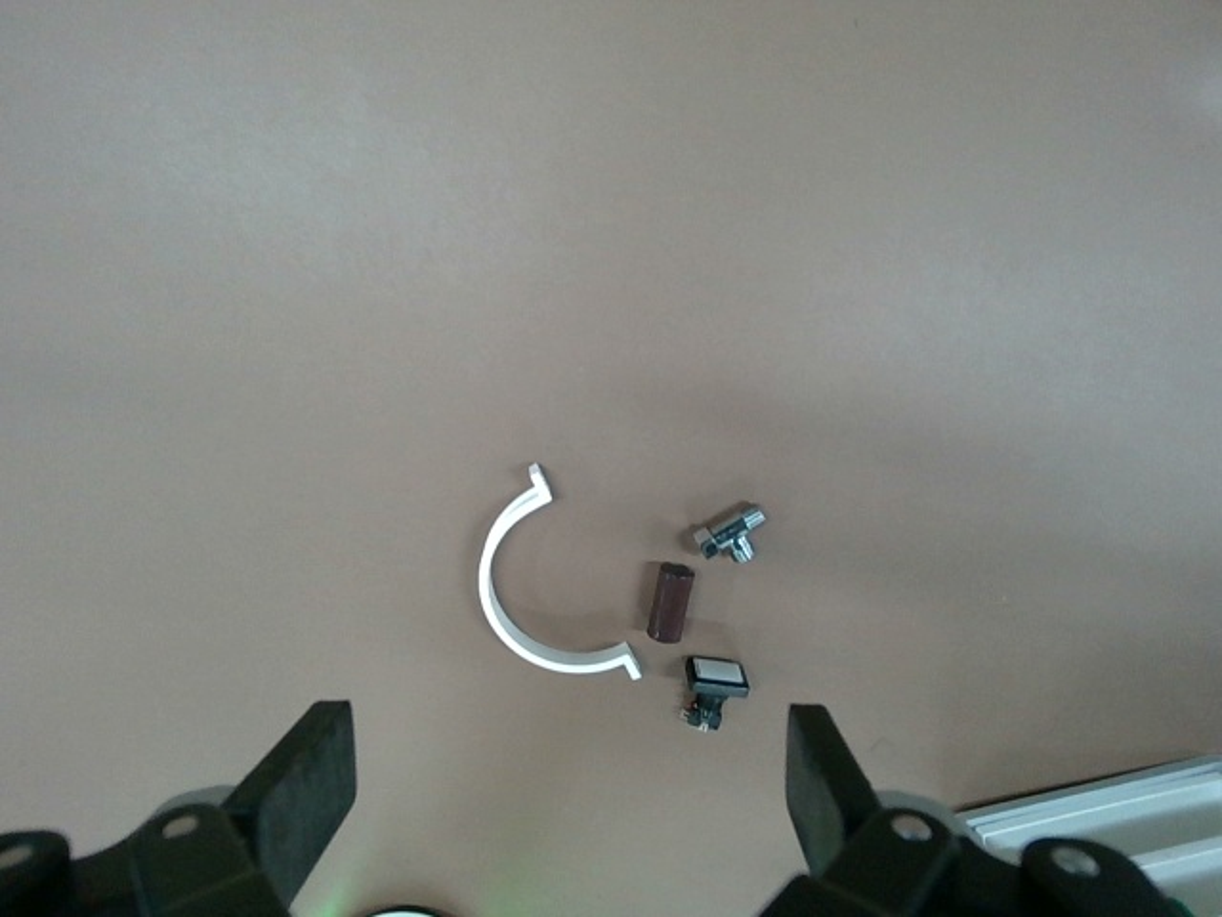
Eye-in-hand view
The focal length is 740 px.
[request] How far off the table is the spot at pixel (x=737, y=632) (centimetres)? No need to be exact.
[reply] 0 cm
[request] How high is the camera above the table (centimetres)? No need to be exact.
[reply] 58 cm
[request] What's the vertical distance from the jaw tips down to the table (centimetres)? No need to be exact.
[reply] 43 cm
